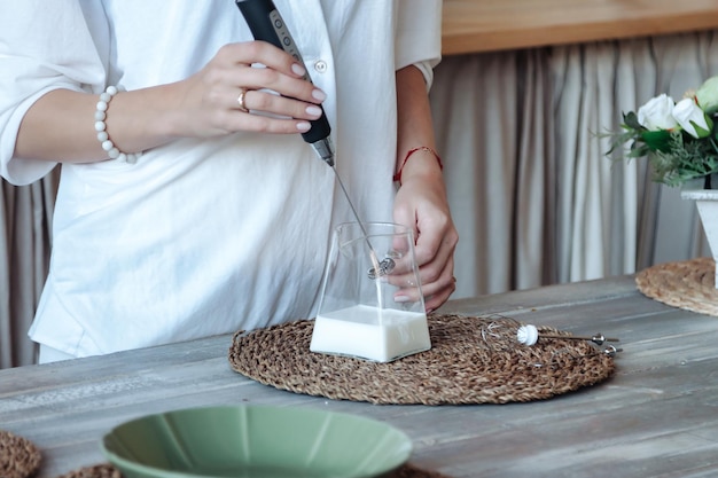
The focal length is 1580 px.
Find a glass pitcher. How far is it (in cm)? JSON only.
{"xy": [371, 295], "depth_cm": 137.6}
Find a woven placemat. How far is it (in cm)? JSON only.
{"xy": [426, 374], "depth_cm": 134.9}
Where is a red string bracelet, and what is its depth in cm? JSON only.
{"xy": [410, 154], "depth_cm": 171.4}
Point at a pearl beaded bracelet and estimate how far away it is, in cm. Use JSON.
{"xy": [103, 128], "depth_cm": 154.2}
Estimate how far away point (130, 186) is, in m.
1.603
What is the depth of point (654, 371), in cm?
139.3
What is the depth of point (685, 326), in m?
1.557
